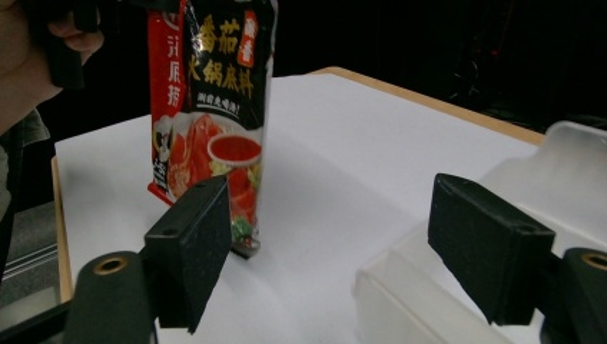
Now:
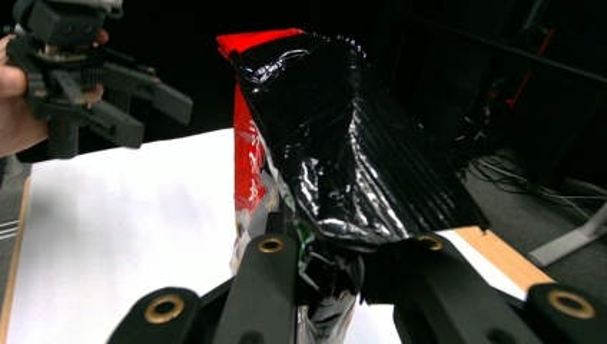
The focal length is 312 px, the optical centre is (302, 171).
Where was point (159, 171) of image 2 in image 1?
hidden
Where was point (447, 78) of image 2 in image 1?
[429, 39]
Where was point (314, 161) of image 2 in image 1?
moved
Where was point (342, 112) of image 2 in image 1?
moved
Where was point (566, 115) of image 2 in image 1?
[552, 49]
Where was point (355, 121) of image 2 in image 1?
out of view
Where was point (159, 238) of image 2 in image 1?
hidden
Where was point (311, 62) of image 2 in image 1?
moved
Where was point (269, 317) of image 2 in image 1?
on the gripper
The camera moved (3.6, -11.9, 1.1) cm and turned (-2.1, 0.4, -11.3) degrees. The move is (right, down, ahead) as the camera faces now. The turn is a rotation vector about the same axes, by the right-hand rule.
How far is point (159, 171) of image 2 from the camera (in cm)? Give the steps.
Same point in image 1: hidden, so can't triangulate
Depth ≈ 47.4 cm
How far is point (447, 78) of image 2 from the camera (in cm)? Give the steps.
Same point in image 1: (429, 39)
Lens distortion: small
Without the rotation = (429, 39) rotated by (2.1, -0.4, 11.3) degrees = (453, 54)
Disparity in y = 54 - 78 = -24 px
Pixels from centre = 54 - 171 = -117 px
Depth = (focal length * move down - pixels from centre * move ahead) / disparity = (312 * (-11.9) - (-117) * 1.1) / (-24) = (-3712.8 - (-128.7)) / (-24) = -3584.1 / (-24) = 149.3 cm
